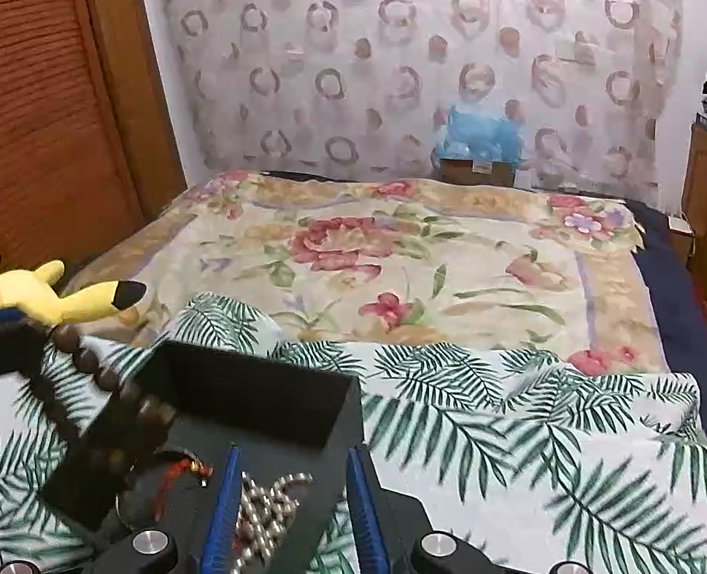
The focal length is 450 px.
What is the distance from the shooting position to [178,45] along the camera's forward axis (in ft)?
6.25

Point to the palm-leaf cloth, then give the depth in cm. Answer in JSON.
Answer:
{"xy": [514, 475], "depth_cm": 22.4}

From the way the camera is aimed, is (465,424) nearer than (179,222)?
Yes

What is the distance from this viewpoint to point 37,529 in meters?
0.20

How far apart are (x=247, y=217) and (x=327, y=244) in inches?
12.09

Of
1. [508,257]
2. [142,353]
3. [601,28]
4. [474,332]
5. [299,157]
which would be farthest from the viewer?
[299,157]

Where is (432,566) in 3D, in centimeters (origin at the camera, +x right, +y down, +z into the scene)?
(1.6, 4.9, 6.9)

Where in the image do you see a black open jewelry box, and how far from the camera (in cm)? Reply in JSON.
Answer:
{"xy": [252, 395], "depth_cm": 24.6}

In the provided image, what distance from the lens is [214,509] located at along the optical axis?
85mm

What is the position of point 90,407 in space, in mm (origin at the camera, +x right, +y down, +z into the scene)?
(-196, 87, 287)

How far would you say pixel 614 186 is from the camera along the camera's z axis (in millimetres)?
1686

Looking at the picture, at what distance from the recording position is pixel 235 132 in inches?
83.59

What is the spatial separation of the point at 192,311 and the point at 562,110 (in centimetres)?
168.4

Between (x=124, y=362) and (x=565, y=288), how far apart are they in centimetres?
82.8

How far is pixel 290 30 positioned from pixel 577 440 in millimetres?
2009

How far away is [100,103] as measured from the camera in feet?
3.59

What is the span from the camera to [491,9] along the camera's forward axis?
1.53 m

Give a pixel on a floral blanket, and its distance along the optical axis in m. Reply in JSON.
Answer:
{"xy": [406, 263], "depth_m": 0.984}

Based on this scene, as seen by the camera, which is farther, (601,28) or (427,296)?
(601,28)

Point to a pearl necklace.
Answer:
(259, 518)

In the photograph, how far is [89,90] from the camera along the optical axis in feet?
3.43
